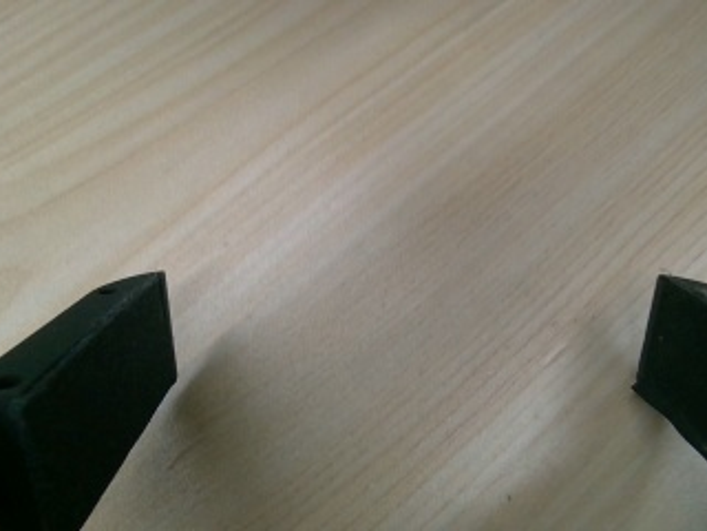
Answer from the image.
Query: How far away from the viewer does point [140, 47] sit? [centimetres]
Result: 14.0 centimetres
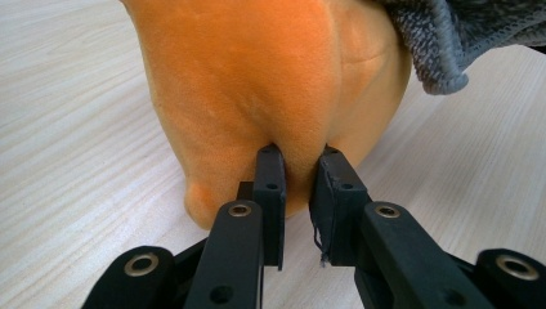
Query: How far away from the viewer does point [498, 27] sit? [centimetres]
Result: 10.3 centimetres
